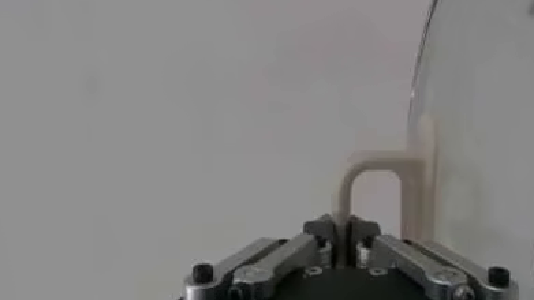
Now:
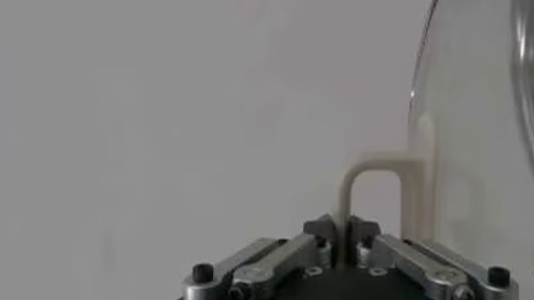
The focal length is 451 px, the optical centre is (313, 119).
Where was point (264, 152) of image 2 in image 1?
out of view
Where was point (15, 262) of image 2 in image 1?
[5, 103]
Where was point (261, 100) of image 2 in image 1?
out of view
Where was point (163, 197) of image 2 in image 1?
[142, 31]
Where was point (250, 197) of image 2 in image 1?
[226, 27]
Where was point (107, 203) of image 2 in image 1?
[89, 42]
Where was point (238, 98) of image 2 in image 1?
out of view
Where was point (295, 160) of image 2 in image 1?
out of view
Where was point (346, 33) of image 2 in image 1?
out of view
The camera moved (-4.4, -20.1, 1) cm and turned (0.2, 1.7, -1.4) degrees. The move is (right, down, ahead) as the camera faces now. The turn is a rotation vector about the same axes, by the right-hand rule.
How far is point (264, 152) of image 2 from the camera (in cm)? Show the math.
Same point in image 1: out of view, so can't triangulate
Depth by eye ≈ 51.7 cm
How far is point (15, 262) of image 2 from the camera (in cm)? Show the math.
Same point in image 1: (5, 103)
Lens distortion: small
Corrected for the turn = (5, 103) rotated by (-0.2, -1.7, 1.4) degrees = (-15, 96)
Shift in y = 96 - 262 = -166 px
Pixels from centre = 96 - 119 = -23 px
Depth = (focal length · move down - pixels from centre · move ahead) / shift = (451 · (-20.1) - (-23) · 1) / (-166) = (-9065.1 - (-23)) / (-166) = -9042.1 / (-166) = 54.5 cm
